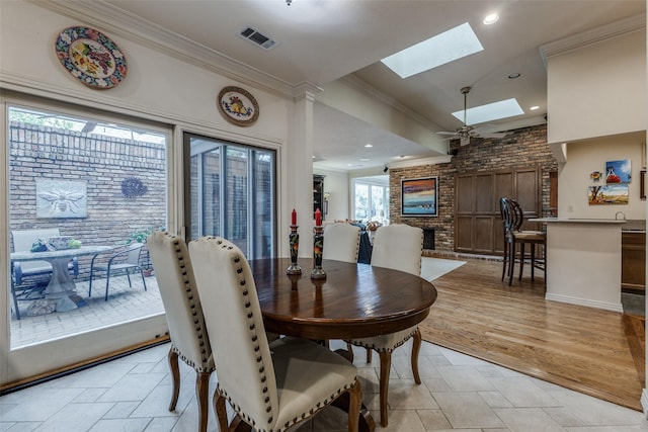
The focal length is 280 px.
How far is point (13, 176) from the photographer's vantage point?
186 centimetres

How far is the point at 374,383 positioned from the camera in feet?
5.90

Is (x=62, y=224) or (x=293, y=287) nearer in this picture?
(x=293, y=287)

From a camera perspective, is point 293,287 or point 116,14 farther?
point 116,14

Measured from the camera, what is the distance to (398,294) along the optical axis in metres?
1.30

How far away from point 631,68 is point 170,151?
15.0 ft

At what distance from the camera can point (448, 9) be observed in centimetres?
214

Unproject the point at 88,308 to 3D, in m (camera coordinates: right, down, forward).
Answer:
(-1.93, 0.75, 2.26)

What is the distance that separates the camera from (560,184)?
3.77 m

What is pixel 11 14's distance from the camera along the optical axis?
5.75 ft

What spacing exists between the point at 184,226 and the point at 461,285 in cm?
378

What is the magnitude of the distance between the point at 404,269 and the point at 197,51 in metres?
2.68

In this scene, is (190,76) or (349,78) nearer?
(190,76)

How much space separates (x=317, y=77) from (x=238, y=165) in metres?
1.36

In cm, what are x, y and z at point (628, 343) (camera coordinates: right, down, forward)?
(249, 104, 226)

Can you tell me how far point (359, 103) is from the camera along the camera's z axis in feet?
13.8

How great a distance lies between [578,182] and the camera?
3754 mm

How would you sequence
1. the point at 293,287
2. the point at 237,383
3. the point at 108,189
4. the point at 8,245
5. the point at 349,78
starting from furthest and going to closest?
the point at 349,78
the point at 108,189
the point at 8,245
the point at 293,287
the point at 237,383

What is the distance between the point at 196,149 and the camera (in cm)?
276

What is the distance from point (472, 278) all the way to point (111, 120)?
5.03 m

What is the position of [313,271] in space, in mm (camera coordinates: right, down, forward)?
(-63, 332, 1646)

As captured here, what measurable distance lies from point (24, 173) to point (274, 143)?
2.13m

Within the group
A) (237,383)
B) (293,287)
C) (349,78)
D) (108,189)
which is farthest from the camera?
(349,78)
